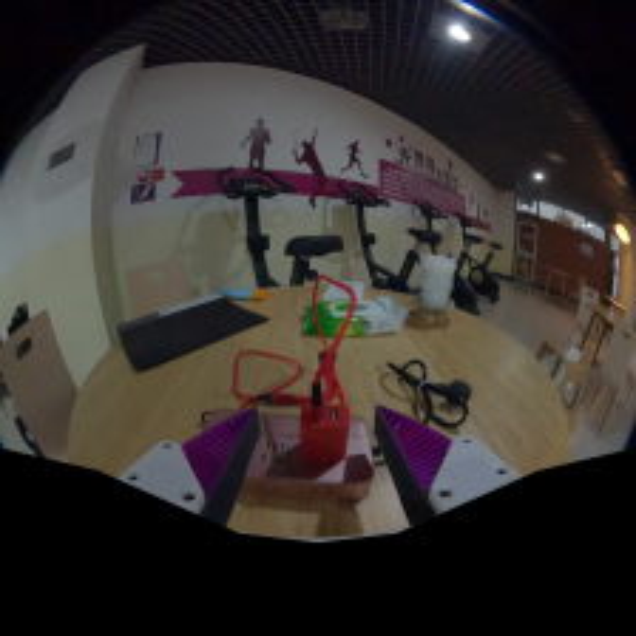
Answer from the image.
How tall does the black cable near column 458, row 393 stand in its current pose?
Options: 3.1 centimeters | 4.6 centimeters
3.1 centimeters
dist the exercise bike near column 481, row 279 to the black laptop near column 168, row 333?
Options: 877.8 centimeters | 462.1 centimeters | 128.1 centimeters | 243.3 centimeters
462.1 centimeters
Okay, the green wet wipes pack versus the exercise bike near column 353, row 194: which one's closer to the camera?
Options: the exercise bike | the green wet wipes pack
the green wet wipes pack
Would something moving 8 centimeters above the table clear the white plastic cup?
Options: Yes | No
No
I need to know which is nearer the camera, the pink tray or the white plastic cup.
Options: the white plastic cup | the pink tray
the pink tray
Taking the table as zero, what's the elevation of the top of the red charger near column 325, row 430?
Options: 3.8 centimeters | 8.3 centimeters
8.3 centimeters
